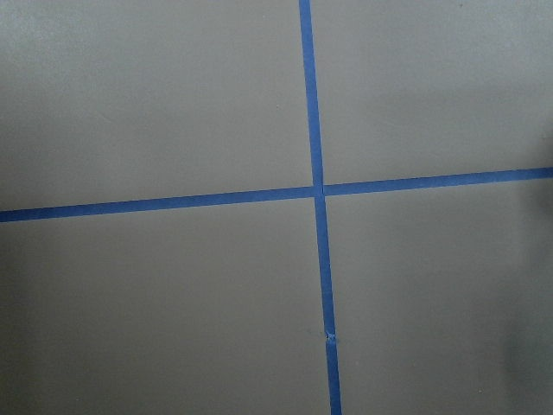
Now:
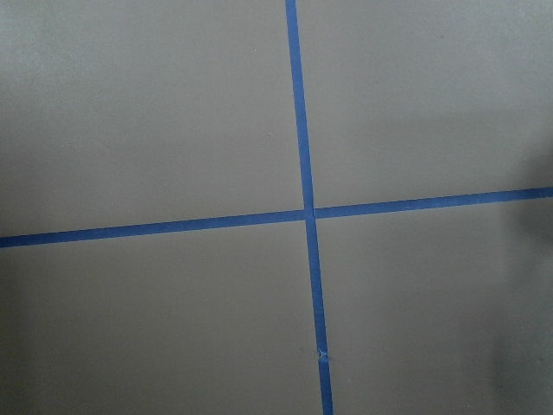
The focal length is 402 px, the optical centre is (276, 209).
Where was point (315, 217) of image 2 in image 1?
[325, 194]
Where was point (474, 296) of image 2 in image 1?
[488, 278]
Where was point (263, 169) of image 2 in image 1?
[270, 144]
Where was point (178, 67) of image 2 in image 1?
[182, 34]
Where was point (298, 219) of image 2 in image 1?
[307, 196]
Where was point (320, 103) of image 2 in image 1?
[332, 74]
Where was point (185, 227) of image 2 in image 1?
[188, 203]
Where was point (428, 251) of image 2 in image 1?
[441, 230]
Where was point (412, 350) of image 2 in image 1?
[423, 333]
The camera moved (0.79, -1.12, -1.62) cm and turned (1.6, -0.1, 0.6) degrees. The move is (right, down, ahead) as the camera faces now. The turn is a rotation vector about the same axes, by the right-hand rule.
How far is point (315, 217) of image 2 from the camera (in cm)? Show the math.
In image 1: (325, 194)
Lens distortion: small
Corrected for the turn = (325, 194) rotated by (-1.6, 0.1, -0.6) degrees = (326, 205)
Disparity in y = 205 − 217 = -12 px
Pixels from centre = 205 − 209 = -4 px
Depth = (focal length × move down − pixels from centre × move ahead) / disparity = (402 × (-1.12) − (-4) × (-1.62)) / (-12) = (-450.24 − 6.48) / (-12) = -456.72 / (-12) = 38.1 cm
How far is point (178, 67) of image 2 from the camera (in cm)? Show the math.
In image 1: (182, 34)
Lens distortion: small
Corrected for the turn = (182, 34) rotated by (-1.6, 0.1, -0.6) degrees = (182, 48)
Disparity in y = 48 − 67 = -19 px
Pixels from centre = 48 − 209 = -161 px
Depth = (focal length × move down − pixels from centre × move ahead) / disparity = (402 × (-1.12) − (-161) × (-1.62)) / (-19) = (-450.24 − 260.82) / (-19) = -711.06 / (-19) = 37.4 cm
